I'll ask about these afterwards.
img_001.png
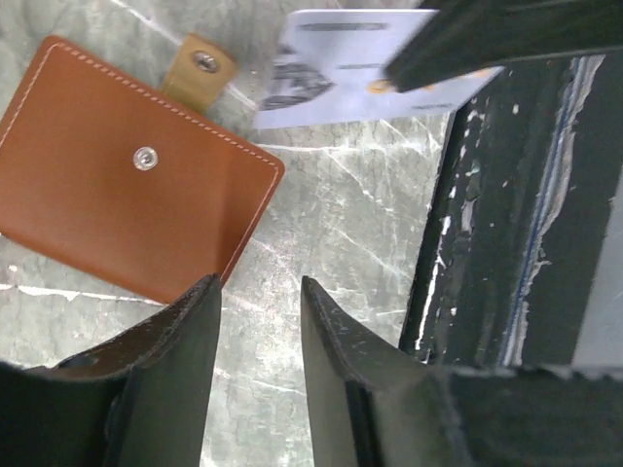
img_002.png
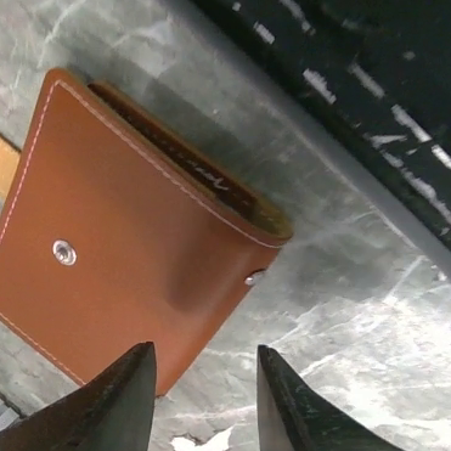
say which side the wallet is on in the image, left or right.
left

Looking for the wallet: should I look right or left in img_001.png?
left

